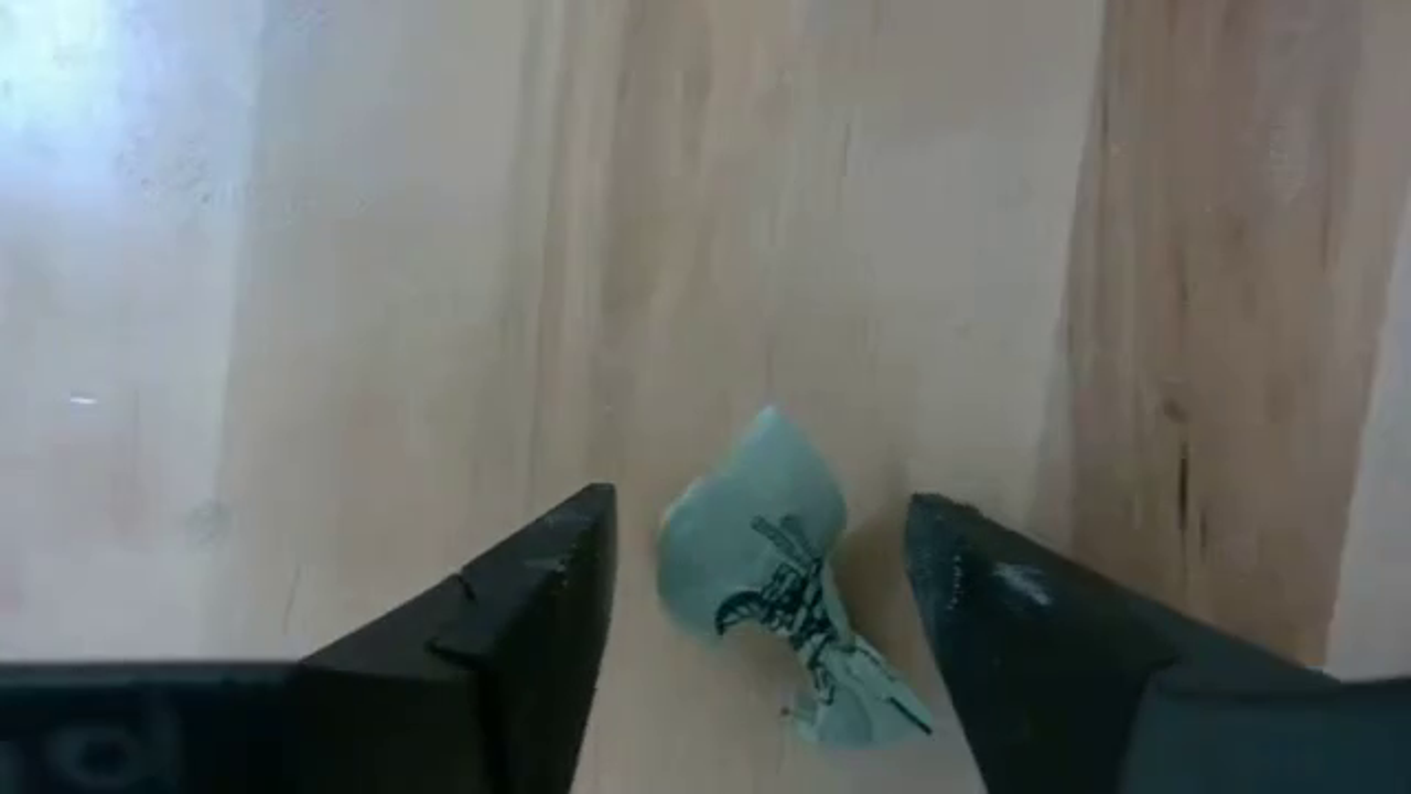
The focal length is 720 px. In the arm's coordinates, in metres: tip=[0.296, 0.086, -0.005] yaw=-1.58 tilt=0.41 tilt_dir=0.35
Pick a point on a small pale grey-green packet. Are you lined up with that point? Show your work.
Small pale grey-green packet: pixel (757, 519)
Spot straight below the gripper: (776, 528)
Gap right in the image ≈ -0.002 m
Gap up in the image ≈ 0.002 m
Image right, in the arm's axes = (cos(yaw), sin(yaw)) = (cos(-1.58), sin(-1.58)) = (-0.009, -1.000)
Image up, in the arm's axes = (-sin(yaw), cos(yaw)) = (1.000, -0.009)
Move = gap right * image right + gap up * image up = -0.002 * (-0.009, -1.000) + 0.002 * (1.000, -0.009) = (0.002, 0.002) m
New position = tip + move = (0.296, 0.086) + (0.002, 0.002) = (0.298, 0.088) m
Distance to move = sqrt(0.002^2 + 0.002^2) = 0.003 m
Lined up (within 0.02 m)? 0.003 < 0.02, so yes
